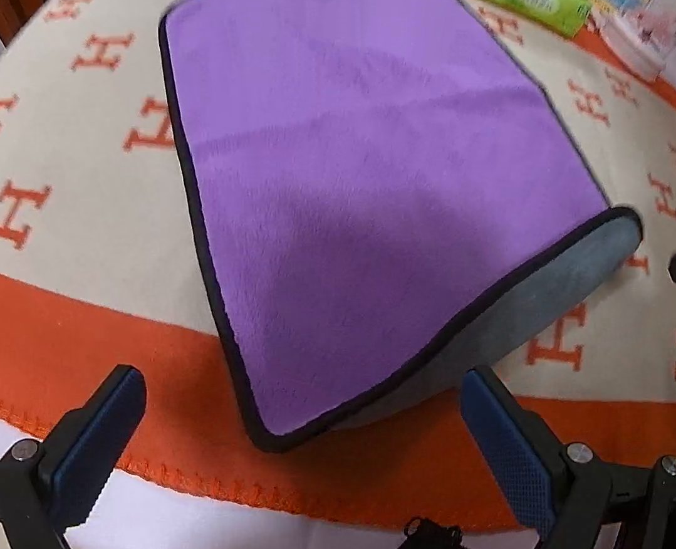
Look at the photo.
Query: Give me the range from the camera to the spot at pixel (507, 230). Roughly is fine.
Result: Approx. 22 cm.
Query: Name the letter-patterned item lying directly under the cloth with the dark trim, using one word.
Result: Blanket
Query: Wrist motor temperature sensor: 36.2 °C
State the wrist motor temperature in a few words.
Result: It is 36.2 °C.
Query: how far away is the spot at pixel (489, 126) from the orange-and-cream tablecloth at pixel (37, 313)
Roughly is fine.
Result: Approx. 31 cm.
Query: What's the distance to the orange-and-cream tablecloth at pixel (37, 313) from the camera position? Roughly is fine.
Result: Approx. 16 cm.
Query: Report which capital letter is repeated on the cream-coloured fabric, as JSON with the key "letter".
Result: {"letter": "H"}
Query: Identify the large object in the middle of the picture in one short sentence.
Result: It is a purple cloth with dark edging.
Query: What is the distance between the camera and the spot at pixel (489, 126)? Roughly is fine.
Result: Approx. 25 cm.
